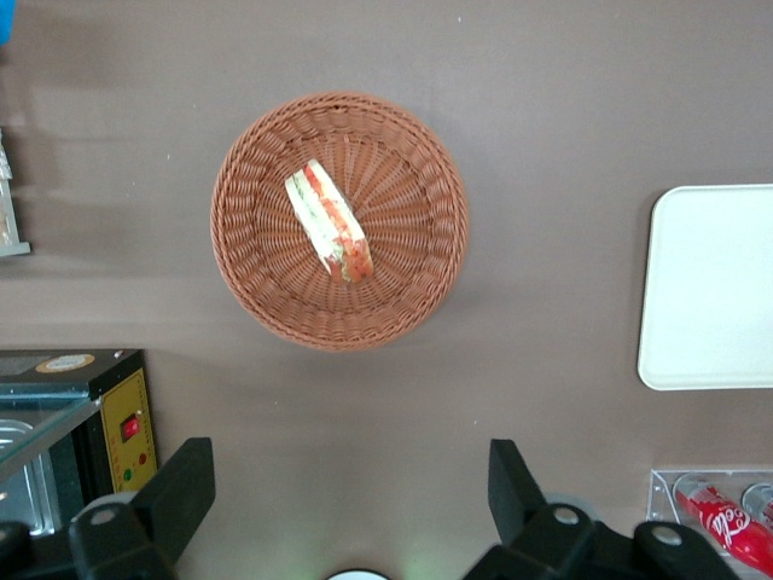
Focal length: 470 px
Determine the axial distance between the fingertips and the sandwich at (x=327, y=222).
33.6 centimetres.

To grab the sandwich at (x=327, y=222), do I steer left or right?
Left.

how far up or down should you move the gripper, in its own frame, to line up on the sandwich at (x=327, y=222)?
7.3 centimetres up.

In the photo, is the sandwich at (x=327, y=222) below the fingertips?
No.

